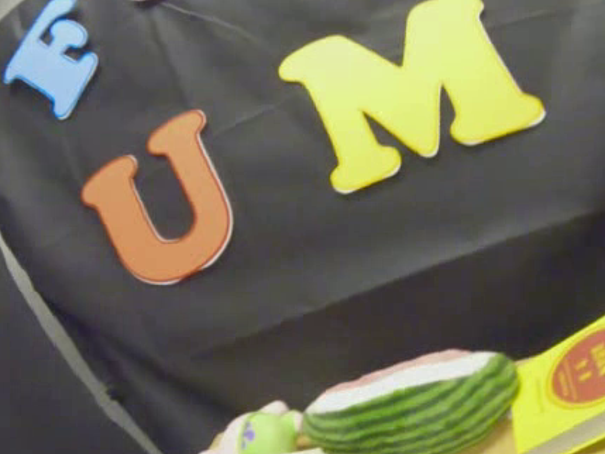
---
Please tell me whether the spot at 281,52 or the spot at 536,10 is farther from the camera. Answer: My answer is the spot at 281,52.
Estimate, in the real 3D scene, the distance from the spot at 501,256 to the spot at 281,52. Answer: It comes to 0.571 metres.
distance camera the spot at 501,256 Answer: 0.717 metres or so.
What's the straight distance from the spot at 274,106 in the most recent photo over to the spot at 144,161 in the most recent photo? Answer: approx 0.294 metres
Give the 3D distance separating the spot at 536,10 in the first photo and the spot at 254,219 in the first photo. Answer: Around 0.656 metres, point to point.
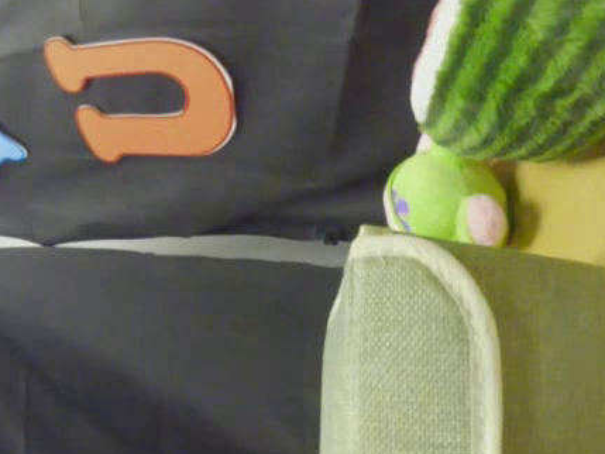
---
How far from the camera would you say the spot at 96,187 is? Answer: It's roughly 0.962 metres from the lens.
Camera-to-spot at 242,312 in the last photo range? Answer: About 0.960 metres.
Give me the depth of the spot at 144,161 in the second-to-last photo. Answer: It's 0.908 metres away.
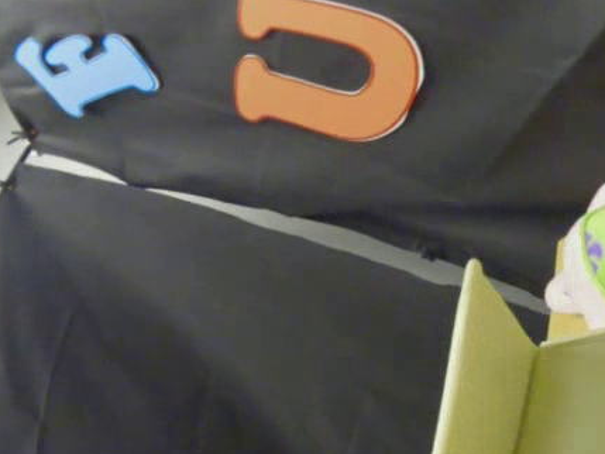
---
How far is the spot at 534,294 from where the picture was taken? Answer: 0.949 metres or so.
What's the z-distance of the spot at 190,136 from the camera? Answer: I'd say 0.985 metres.
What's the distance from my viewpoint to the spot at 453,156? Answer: About 0.738 metres from the camera.
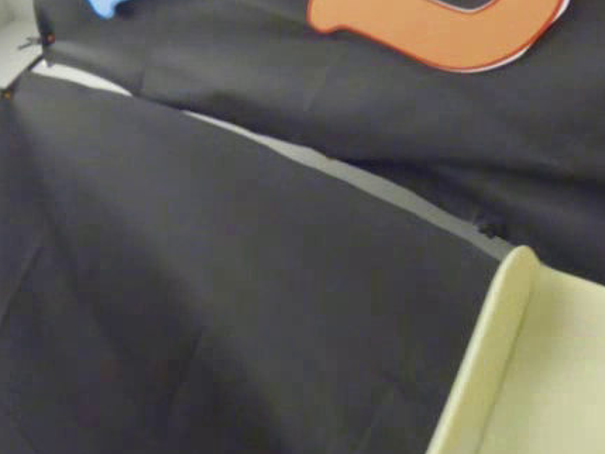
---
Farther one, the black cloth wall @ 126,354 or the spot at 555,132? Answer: It's the black cloth wall @ 126,354.
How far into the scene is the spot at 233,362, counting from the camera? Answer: The camera is 0.742 metres from the spot at 233,362.
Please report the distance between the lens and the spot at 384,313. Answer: 0.736 metres or so.
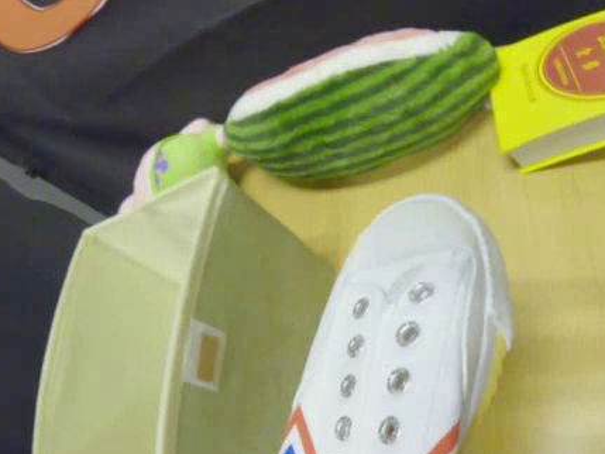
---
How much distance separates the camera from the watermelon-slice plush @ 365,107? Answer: Its depth is about 0.397 metres.
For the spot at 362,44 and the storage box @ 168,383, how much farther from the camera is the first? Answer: 0.174 metres.
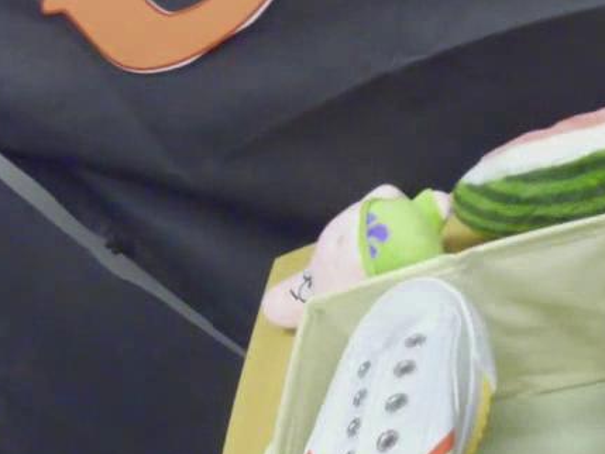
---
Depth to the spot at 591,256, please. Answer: It's about 0.200 metres away.
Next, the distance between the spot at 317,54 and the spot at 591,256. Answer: 0.477 metres
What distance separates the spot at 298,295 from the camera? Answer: Somewhere near 0.524 metres.
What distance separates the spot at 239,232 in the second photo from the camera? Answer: 1.063 metres from the camera.
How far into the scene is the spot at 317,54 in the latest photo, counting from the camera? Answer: About 0.568 metres.
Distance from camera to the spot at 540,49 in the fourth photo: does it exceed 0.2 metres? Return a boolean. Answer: True
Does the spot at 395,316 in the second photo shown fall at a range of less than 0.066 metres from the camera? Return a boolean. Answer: False
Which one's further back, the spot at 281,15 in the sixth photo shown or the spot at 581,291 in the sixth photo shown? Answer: The farther one is the spot at 281,15 in the sixth photo shown.
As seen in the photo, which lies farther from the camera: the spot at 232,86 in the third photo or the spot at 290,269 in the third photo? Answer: The spot at 290,269 in the third photo, by depth.
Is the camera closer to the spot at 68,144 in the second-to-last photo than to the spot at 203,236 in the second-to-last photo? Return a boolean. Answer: False
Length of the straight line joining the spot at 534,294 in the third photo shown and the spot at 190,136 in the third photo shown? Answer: I get 0.872 metres.
